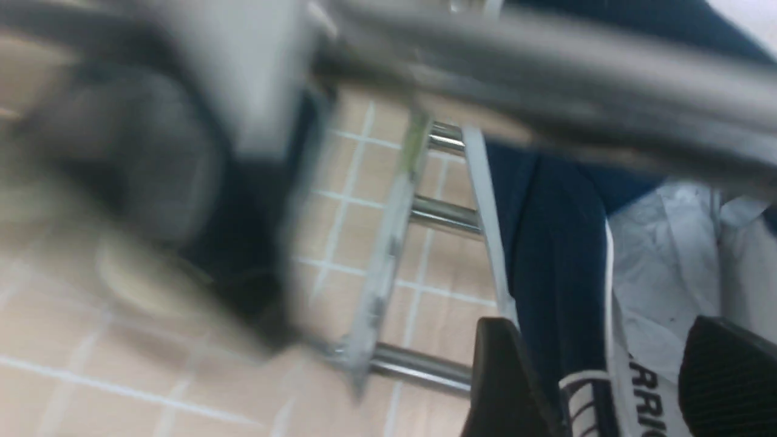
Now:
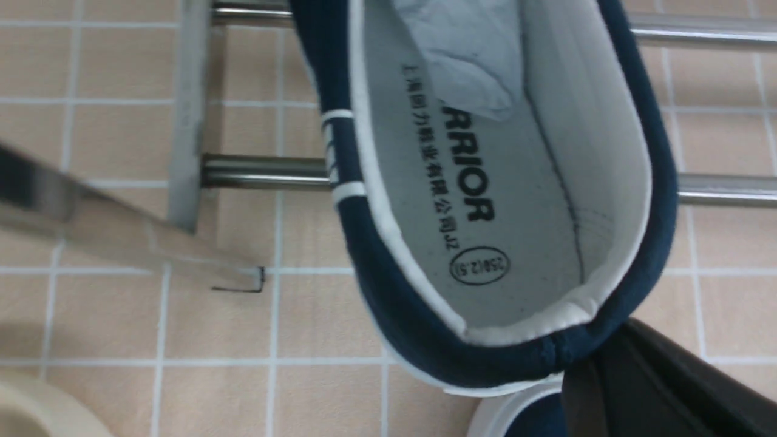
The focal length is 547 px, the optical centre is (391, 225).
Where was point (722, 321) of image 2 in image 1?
out of view
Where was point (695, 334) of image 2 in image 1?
out of view
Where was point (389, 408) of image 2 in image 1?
out of view
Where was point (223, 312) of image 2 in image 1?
out of view
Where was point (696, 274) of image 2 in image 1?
out of view
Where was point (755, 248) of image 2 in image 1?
out of view
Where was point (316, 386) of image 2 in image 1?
out of view
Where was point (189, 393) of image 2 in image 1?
out of view
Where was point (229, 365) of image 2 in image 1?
out of view
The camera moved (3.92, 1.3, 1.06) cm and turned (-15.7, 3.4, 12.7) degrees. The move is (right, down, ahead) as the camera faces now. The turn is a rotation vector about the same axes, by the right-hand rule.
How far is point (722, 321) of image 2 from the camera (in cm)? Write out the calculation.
Match in image 1: out of view, so can't triangulate
Estimated depth ≈ 24.4 cm
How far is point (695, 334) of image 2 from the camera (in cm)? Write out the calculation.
Match in image 1: out of view, so can't triangulate
Estimated depth ≈ 24.3 cm
